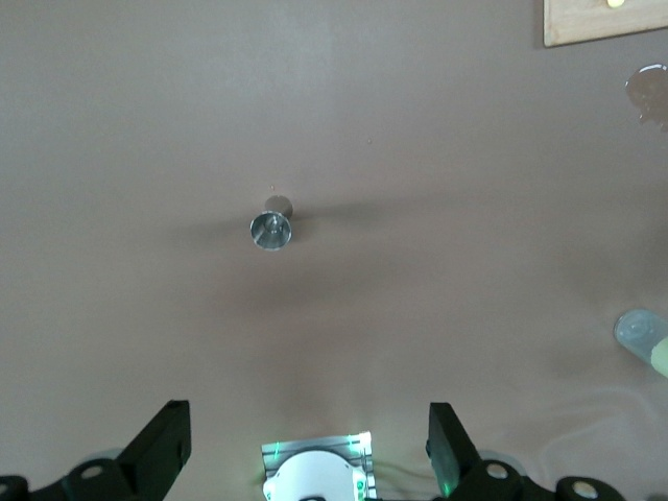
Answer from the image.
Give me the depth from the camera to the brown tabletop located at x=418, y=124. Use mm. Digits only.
557

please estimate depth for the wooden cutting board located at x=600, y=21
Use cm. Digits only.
51.0

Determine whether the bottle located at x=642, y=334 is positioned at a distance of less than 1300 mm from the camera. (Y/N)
Y

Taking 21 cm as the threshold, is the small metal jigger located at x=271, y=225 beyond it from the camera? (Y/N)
Y

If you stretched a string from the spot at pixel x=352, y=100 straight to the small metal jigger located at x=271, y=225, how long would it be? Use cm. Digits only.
20.7

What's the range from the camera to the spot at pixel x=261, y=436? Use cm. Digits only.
71.3

